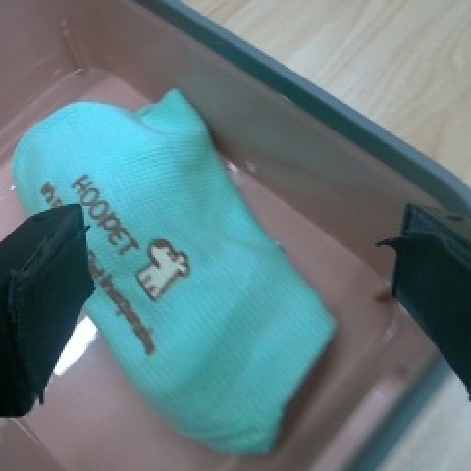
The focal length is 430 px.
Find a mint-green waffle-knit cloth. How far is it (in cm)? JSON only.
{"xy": [210, 316], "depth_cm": 18.2}
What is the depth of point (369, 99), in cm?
25.7
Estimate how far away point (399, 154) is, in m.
0.15
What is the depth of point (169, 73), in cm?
22.9
